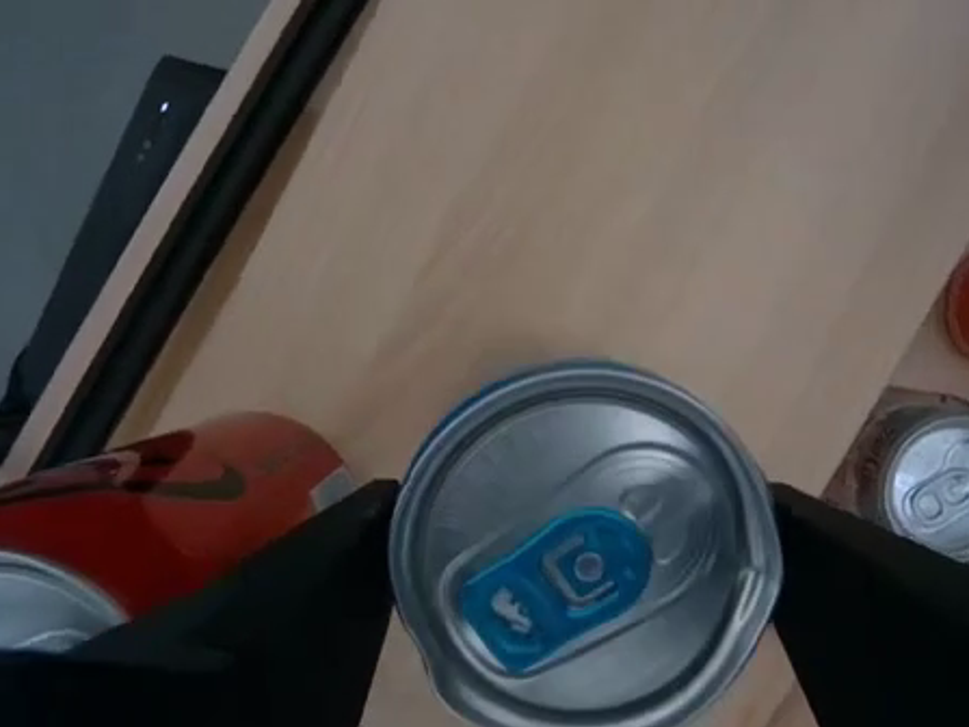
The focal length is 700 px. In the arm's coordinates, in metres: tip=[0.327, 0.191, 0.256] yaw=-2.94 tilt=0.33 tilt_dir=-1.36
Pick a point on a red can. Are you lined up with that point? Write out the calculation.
Red can: at (107, 509)
Going straight down, the gripper lands at: (584, 517)
Error right in the picture ≈ -0.078 m
Error up in the picture ≈ 0.001 m
Picture right, in the arm's axes = (cos(yaw), sin(yaw)) = (cos(-2.94), sin(-2.94)) = (-0.980, -0.200)
Picture up, in the arm's axes = (-sin(yaw), cos(yaw)) = (0.200, -0.980)
Move = error right × picture right + error up × picture up = -0.078 × (-0.980, -0.200) + 0.001 × (0.200, -0.980) = (0.077, 0.015) m
Goal = tip + move = (0.327, 0.191) + (0.077, 0.015) = (0.404, 0.206) m
Length of the move = √(0.077² + 0.015²) = 0.078 m
Lined up (within 0.02 m)? 0.078 ≥ 0.02, so no
